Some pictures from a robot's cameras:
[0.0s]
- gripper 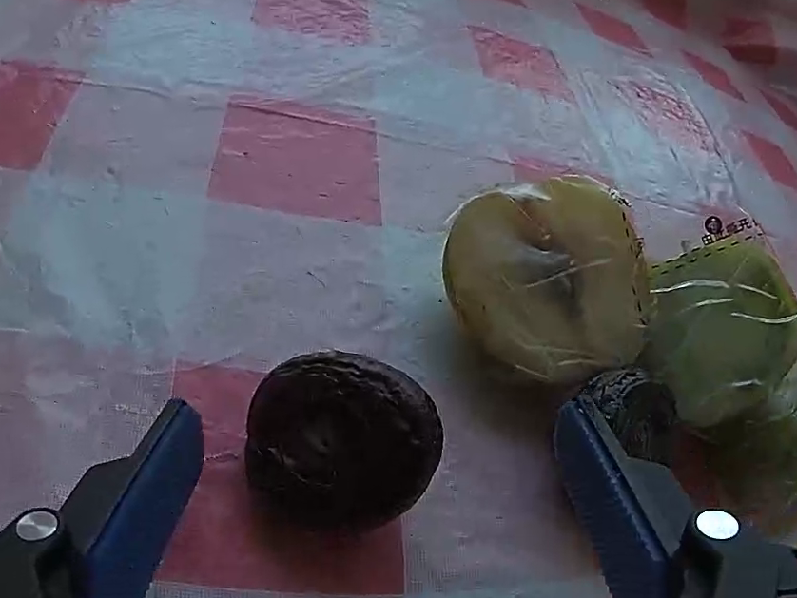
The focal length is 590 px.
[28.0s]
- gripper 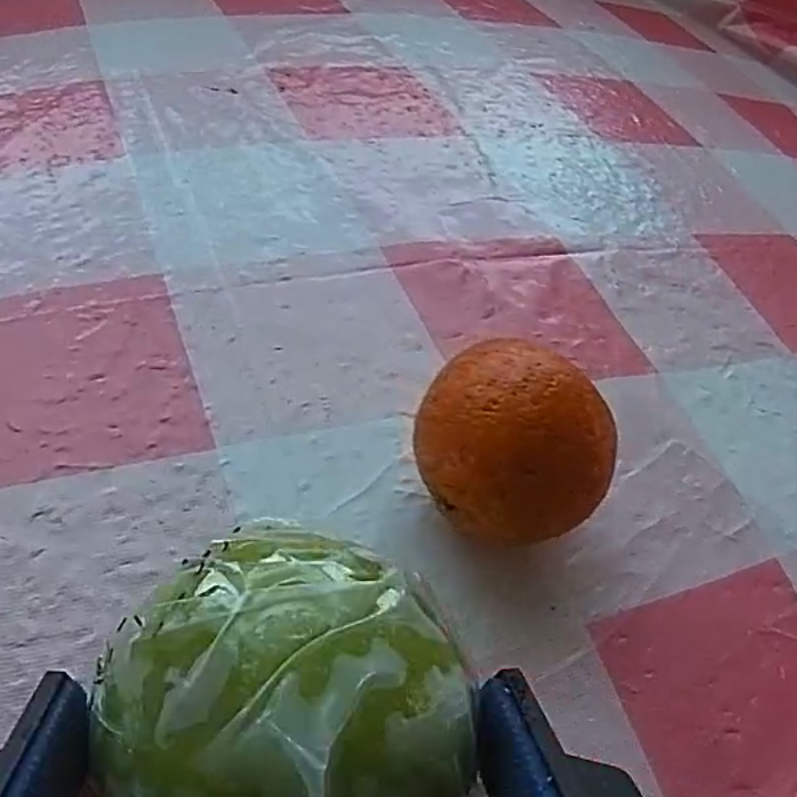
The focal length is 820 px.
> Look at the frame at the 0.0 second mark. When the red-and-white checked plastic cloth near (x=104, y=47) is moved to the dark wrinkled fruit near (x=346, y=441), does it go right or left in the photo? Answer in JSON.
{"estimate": "right"}
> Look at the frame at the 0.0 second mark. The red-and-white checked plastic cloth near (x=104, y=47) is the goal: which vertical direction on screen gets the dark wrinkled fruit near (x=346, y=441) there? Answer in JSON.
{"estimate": "up"}
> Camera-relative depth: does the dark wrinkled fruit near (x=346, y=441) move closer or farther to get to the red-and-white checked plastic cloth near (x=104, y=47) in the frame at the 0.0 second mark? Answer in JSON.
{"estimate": "farther"}
